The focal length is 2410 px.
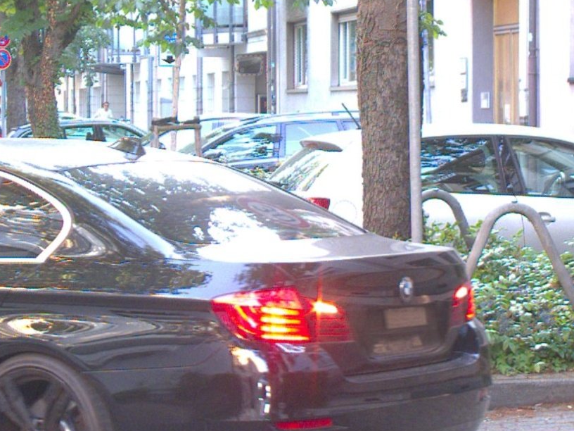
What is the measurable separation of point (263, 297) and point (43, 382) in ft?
3.07

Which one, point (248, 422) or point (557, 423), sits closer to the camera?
point (248, 422)

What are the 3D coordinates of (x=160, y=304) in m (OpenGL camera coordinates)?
(-0.47, -0.33, -8.88)

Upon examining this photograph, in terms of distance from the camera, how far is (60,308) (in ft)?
28.6

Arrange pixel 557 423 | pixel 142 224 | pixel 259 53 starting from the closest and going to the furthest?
pixel 142 224 → pixel 557 423 → pixel 259 53

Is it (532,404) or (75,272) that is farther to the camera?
(532,404)

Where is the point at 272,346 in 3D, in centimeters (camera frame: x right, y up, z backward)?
(-5, -45, -845)

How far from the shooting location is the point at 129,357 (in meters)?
8.56

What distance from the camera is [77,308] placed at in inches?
342

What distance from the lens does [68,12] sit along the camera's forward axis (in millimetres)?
39054

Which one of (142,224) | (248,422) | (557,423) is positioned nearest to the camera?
(248,422)

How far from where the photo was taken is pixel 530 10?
3626 cm

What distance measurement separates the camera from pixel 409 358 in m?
8.99

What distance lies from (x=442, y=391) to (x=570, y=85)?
23.1m

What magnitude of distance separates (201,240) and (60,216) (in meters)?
0.79

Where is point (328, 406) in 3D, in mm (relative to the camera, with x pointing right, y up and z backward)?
(144, -668, -8535)

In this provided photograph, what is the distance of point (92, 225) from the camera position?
8956mm

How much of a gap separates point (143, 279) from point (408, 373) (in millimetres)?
1032

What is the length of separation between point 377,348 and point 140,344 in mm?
875

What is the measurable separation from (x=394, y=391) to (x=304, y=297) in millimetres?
499

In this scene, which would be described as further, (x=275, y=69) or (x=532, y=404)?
(x=275, y=69)

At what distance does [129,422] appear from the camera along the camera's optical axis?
8.56 meters

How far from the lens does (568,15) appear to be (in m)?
31.7
